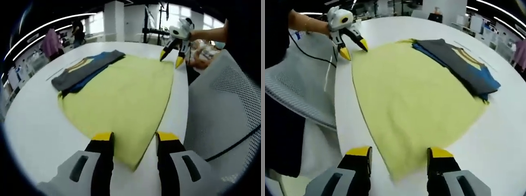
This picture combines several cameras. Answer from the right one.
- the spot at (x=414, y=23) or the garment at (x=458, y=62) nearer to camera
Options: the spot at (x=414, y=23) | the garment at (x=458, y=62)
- the garment at (x=458, y=62)
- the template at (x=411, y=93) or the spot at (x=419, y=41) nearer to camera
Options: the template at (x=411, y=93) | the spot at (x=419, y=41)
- the template at (x=411, y=93)
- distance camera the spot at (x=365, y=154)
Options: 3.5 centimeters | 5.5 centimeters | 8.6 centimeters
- 8.6 centimeters
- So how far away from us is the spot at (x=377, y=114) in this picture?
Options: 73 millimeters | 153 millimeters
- 153 millimeters
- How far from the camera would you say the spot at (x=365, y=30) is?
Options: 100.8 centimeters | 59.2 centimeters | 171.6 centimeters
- 59.2 centimeters
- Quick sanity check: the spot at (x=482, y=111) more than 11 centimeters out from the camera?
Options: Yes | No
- Yes
